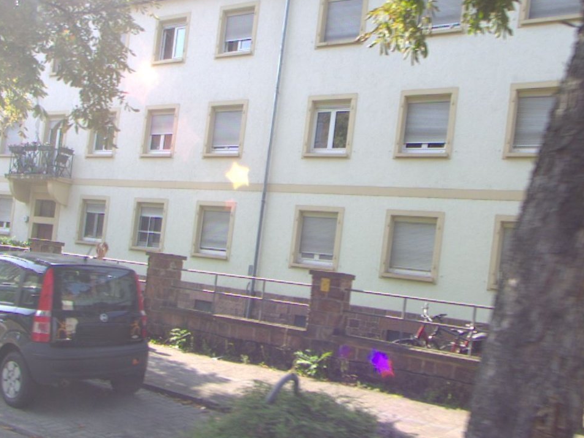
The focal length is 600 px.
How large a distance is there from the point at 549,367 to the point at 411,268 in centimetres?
1161

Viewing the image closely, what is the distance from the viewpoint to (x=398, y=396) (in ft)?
28.0

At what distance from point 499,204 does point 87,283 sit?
10.7 metres

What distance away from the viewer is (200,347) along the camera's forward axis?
1053cm

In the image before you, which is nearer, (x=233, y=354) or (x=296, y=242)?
(x=233, y=354)

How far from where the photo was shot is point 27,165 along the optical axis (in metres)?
22.5

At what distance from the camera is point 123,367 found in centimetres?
645

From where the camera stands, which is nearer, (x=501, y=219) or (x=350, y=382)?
(x=350, y=382)

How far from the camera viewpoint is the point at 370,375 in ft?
29.1

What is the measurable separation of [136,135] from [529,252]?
18.3 meters

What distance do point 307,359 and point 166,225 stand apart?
36.7 feet

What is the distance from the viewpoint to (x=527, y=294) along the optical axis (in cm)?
397

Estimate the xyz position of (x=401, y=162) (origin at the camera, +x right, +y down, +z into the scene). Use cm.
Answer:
(279, -137, 1575)

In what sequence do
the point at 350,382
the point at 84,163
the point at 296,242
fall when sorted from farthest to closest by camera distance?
the point at 84,163 → the point at 296,242 → the point at 350,382

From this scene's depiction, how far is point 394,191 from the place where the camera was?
15697 millimetres

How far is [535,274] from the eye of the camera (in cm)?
398

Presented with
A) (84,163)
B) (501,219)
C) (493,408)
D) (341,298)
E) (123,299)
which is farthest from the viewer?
(84,163)

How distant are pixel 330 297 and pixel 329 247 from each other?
7.12 metres

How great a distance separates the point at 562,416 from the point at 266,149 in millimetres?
14701

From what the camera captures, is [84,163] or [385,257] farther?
[84,163]

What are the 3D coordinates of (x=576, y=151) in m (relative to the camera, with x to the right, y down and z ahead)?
(1.84, -0.41, 4.00)

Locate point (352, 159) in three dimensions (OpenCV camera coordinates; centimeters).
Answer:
(160, -151, 1647)

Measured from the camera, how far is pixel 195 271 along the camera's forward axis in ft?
61.3
